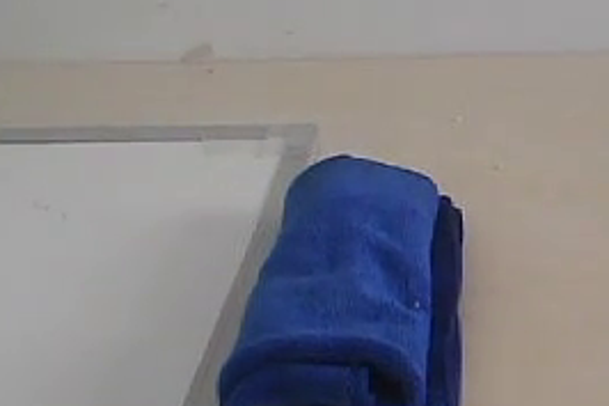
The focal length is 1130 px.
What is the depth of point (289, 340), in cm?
38.1
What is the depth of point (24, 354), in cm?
44.6
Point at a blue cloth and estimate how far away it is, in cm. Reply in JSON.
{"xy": [346, 354], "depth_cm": 38.1}
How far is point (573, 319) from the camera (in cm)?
44.6
